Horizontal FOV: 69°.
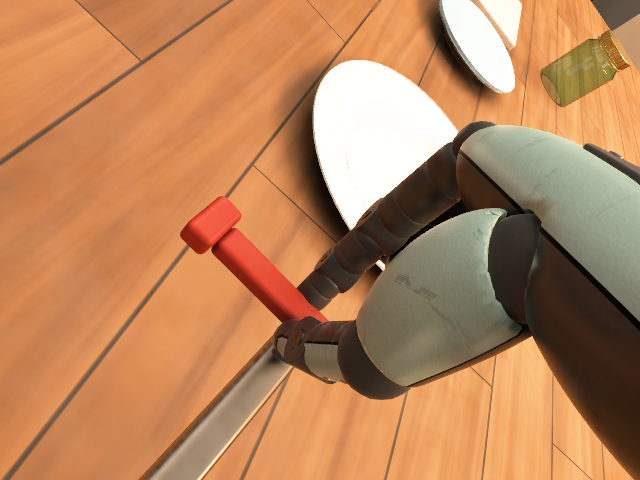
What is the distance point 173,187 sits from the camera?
0.971 feet

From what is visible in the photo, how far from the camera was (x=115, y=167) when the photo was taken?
0.904ft

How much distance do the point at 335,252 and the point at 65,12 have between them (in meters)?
0.265

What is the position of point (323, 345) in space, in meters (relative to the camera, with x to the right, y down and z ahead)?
(0.001, 0.025, 0.112)

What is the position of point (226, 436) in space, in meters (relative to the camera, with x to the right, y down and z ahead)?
(-0.026, 0.055, 0.130)

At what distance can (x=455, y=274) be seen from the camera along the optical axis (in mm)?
77

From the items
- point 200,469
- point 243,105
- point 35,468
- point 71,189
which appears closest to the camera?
point 200,469

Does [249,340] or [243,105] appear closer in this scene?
[249,340]

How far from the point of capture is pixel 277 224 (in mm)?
340

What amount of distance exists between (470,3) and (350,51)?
1.107 feet

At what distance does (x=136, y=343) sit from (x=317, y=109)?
235 millimetres

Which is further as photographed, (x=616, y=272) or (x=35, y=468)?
(x=35, y=468)

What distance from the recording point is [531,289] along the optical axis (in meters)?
0.069

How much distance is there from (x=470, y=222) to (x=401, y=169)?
0.395 m

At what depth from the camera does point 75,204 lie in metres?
0.253

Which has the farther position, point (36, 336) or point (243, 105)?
point (243, 105)

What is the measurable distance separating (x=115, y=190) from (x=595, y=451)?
21.73 inches

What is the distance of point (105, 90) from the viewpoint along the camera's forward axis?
0.954 feet

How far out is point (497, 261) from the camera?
7.5cm

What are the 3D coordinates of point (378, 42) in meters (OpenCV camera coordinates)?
(0.069, -0.232, 0.546)

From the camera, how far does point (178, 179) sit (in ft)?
0.986

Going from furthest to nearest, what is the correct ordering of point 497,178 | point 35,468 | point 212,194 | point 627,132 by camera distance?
point 627,132 > point 212,194 > point 35,468 > point 497,178

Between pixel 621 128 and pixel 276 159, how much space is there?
4.063 feet
